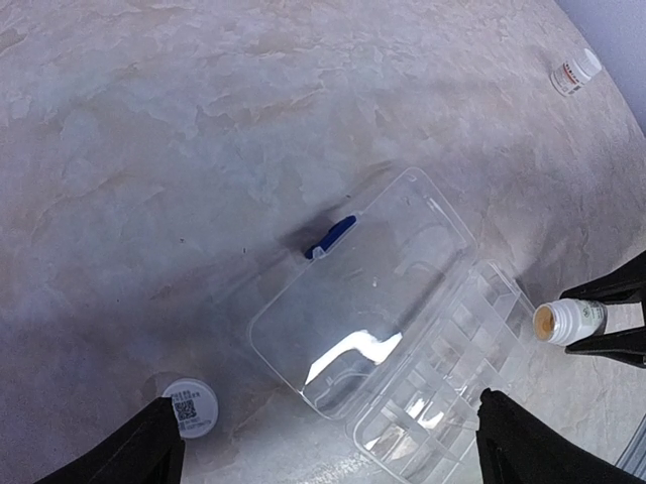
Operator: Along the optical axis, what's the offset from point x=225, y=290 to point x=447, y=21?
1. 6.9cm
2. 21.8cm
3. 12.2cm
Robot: 3
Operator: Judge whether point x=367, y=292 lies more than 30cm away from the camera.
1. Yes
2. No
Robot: 2
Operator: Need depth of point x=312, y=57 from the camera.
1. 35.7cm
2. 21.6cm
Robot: 2
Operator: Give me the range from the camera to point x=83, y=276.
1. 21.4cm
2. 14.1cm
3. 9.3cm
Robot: 2
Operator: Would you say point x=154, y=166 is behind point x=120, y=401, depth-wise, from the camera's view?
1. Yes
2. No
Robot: 1
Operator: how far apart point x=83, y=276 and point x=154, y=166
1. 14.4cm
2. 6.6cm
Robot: 2
